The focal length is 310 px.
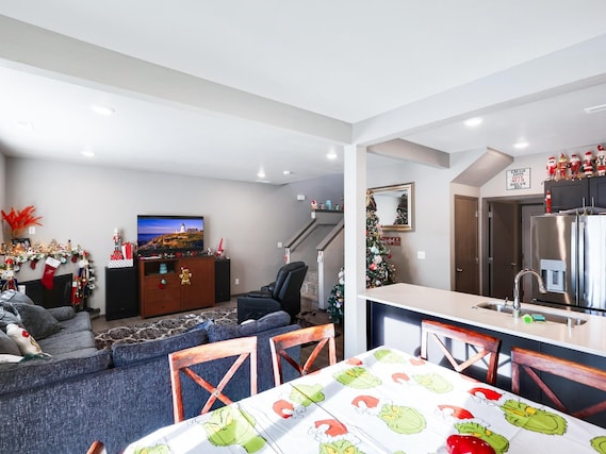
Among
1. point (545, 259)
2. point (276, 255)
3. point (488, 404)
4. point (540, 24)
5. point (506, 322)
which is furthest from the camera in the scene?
point (276, 255)

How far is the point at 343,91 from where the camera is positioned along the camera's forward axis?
2.34 metres

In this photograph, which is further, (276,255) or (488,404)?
(276,255)

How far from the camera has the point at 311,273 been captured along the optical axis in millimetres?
6325

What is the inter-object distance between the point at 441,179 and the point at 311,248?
10.3 ft

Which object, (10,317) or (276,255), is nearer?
(10,317)

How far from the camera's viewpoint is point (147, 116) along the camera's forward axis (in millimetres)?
2749

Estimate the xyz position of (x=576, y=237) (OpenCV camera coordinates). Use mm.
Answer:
(2881, 112, 3430)

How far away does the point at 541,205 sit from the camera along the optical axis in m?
5.57

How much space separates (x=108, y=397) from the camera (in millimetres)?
1701

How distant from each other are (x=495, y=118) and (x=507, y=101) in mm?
994

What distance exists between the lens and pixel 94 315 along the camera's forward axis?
479cm

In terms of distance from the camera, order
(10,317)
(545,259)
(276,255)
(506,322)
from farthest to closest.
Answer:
1. (276,255)
2. (545,259)
3. (10,317)
4. (506,322)

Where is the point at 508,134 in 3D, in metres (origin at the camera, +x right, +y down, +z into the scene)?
(2.17, -0.98, 3.41)

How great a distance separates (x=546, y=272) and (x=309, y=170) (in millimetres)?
3544

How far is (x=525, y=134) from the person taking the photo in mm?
3391

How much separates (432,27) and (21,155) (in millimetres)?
5225

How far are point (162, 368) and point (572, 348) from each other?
2.37 m

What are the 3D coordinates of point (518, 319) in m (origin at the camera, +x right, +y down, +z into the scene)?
(1.49, 0.64, 2.24)

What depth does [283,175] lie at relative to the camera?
5970 millimetres

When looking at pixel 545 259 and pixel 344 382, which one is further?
pixel 545 259

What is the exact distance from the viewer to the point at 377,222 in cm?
449

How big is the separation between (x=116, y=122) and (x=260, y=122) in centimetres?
154
